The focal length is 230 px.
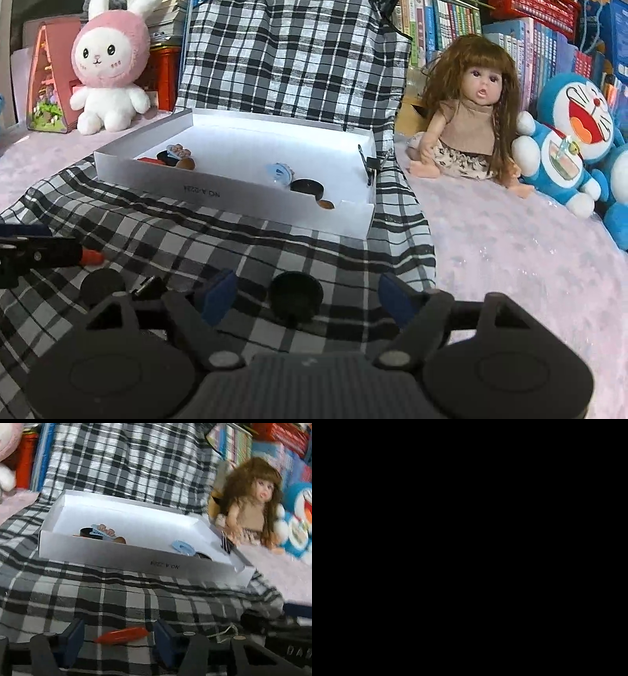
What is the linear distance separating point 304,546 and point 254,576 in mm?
375

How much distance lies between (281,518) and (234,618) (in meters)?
0.46

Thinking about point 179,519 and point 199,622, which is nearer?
point 199,622

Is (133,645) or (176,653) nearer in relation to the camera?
(176,653)

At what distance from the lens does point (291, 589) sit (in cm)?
40.3

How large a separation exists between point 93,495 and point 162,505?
0.17m

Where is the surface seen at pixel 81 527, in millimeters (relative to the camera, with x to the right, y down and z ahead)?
(-119, -37, 356)

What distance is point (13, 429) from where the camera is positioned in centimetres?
31.8

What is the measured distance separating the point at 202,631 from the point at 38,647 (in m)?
0.17

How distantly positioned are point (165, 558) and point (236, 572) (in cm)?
11.3

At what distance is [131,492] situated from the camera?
19.48 inches

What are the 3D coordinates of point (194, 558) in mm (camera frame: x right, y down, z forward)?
(50, 11, 290)

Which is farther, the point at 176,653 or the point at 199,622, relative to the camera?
the point at 199,622

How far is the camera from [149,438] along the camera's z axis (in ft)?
1.61

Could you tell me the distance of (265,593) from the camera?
33.7 centimetres

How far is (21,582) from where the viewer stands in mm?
195

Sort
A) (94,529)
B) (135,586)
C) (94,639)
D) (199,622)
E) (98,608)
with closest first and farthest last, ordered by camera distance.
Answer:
(94,639)
(98,608)
(199,622)
(135,586)
(94,529)

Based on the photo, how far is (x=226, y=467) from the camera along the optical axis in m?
0.61

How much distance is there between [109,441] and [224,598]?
1.271 ft

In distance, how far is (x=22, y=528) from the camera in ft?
0.97

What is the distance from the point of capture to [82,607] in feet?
0.64

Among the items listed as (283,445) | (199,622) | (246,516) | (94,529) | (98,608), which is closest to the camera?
(98,608)

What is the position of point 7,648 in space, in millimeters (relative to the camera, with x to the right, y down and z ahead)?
(-57, 38, 70)
